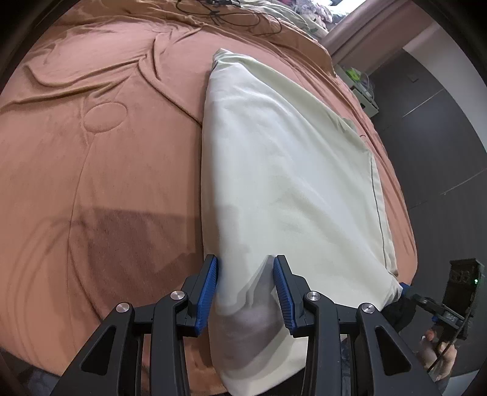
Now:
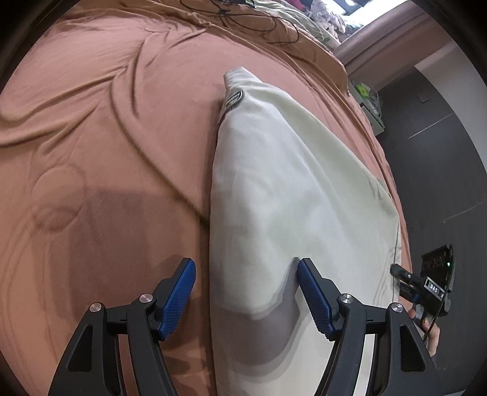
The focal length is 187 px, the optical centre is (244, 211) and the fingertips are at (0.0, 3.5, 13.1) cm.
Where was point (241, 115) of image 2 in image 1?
[221, 75]
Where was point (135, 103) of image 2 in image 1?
[157, 73]
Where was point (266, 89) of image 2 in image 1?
[240, 59]
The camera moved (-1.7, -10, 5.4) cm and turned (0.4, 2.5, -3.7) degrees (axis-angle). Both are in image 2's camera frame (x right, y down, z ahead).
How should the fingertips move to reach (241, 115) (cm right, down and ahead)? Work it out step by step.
Same point in image 1: (221, 75)
Lens distortion: too large to triangulate
Estimated depth ≈ 12.6 cm
Right of the camera ≈ -0.3 cm
Down from the camera ≈ -7.1 cm
From the fingertips = (right, down, depth) − fingertips = (-0.3, -7.1, 12.6) − (0.0, 3.5, 13.1) = (-0.3, -10.6, -0.5) cm
Would closing now pinch that exact spot? no
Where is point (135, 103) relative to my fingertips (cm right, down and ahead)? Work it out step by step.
Same point in image 1: (157, 73)
Lens distortion: too large to triangulate
Estimated depth ≈ 13.2 cm
Right of the camera ≈ -10.3 cm
Down from the camera ≈ -10.1 cm
From the fingertips = (right, down, depth) − fingertips = (-10.3, -10.1, 13.2) − (0.0, 3.5, 13.1) = (-10.3, -13.6, 0.1) cm
Would closing now pinch that exact spot? no
